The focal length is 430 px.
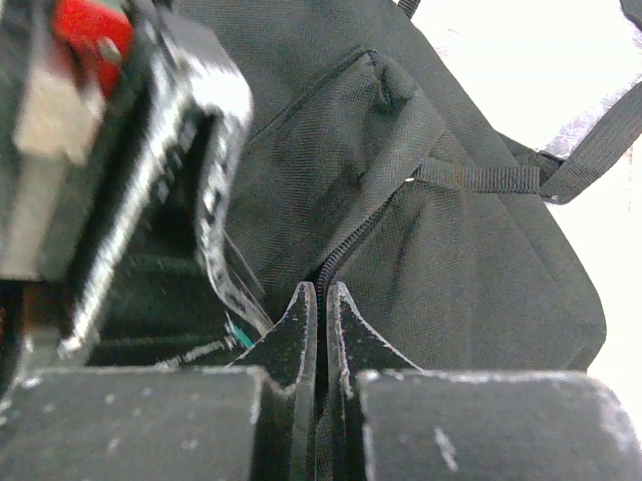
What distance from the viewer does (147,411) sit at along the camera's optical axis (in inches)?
1.28

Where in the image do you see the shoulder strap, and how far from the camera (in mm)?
(608, 130), 273 mm

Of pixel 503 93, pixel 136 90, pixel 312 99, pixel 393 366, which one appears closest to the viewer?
pixel 136 90

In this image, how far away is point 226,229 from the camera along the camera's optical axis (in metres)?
0.189

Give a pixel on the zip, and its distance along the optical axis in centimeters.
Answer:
(348, 246), 15.5 centimeters

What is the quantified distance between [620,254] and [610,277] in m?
0.018

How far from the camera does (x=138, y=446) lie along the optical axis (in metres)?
0.031

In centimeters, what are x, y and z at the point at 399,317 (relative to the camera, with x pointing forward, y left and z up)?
(15.1, -2.7, -2.7)

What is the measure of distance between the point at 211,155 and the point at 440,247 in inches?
4.64

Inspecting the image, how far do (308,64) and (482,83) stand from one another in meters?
0.165

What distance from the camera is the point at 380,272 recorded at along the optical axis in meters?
0.153

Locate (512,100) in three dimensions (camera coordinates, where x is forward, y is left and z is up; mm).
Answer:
(296, -132, 97)

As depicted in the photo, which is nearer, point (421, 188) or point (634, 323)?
point (421, 188)

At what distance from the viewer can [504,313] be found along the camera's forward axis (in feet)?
0.590

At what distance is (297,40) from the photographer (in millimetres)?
180

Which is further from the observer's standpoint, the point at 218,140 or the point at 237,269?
the point at 237,269

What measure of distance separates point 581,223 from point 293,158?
23.5 cm

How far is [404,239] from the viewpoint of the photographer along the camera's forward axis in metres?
0.155

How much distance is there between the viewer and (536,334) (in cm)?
19.4
